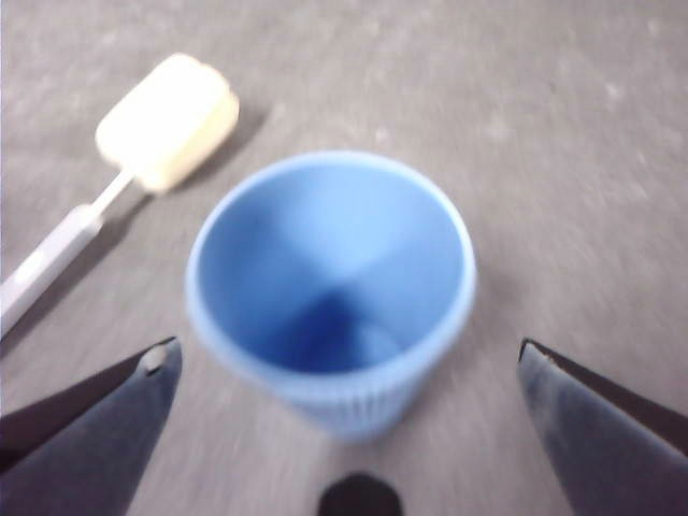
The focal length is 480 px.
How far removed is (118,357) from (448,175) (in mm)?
208

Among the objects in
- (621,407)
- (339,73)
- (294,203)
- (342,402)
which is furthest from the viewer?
(339,73)

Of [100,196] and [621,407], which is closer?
[621,407]

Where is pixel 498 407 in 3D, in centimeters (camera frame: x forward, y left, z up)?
(21.7, -6.5, -6.8)

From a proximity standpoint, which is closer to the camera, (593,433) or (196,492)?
(196,492)

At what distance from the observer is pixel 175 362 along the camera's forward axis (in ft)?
0.343

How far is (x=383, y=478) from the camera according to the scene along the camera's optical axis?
7.99 inches

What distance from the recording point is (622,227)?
0.265 metres

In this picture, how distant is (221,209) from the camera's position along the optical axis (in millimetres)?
145

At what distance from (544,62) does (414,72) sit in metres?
0.092

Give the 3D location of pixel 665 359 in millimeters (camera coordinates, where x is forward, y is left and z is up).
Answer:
(224, -144, -48)

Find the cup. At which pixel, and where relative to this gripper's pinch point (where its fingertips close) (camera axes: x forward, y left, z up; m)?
[332, 291], offset (0.066, 0.008, 0.011)

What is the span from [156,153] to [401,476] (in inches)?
9.11

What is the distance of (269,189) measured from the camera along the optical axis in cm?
15.3

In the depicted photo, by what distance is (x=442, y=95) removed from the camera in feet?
1.100

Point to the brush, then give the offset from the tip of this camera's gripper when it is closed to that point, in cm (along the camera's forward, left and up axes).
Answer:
(170, 120), offset (13.3, 10.0, 10.0)

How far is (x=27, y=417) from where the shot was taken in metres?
0.071

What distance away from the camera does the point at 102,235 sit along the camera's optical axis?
286mm

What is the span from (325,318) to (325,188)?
0.251 feet
